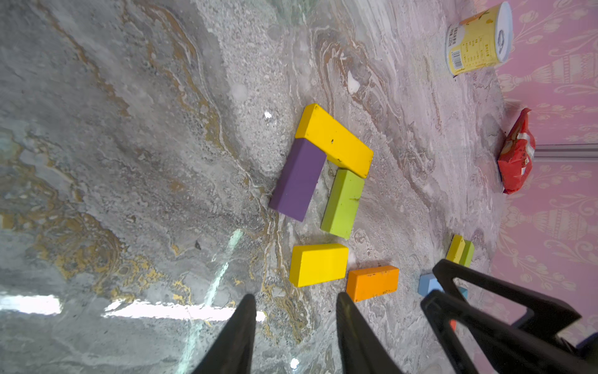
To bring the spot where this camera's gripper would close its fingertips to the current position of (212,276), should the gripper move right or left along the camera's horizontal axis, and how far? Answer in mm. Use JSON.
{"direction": "left", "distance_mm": 61}

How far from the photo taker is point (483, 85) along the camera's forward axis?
45.1cm

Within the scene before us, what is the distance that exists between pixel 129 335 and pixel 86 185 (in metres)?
0.087

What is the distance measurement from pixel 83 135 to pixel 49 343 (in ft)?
0.333

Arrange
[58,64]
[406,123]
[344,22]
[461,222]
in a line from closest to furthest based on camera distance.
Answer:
[58,64] < [344,22] < [406,123] < [461,222]

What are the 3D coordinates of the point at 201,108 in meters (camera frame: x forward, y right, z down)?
(0.139, -0.063, -0.047)

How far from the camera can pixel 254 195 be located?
165mm

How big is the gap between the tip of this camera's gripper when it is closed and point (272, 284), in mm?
95

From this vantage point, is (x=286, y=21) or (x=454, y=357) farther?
(x=286, y=21)

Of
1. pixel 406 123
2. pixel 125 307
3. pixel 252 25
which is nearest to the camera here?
pixel 125 307

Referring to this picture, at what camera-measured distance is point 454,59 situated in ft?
1.089

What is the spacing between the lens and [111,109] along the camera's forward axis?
0.113m

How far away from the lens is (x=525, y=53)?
1.420 feet

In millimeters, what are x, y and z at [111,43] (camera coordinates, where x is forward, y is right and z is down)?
(111, -99, -70)

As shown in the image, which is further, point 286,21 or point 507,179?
point 507,179

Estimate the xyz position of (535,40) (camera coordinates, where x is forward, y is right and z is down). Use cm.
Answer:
(40.5, 46.3, -26.1)

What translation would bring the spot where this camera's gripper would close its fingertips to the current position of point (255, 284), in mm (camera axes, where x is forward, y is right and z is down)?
(78, -34, 27)

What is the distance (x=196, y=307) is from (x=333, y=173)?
0.156m

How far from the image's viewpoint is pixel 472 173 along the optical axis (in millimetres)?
458

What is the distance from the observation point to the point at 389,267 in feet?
0.907

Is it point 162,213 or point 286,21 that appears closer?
point 162,213

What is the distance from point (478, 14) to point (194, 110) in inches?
16.36

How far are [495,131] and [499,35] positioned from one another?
0.322 meters

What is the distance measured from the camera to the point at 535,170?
0.658m

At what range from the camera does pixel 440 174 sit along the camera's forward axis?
1.194 ft

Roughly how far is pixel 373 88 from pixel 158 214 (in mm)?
238

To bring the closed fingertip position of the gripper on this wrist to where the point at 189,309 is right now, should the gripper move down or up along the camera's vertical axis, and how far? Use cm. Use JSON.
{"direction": "down", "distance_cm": 3.0}
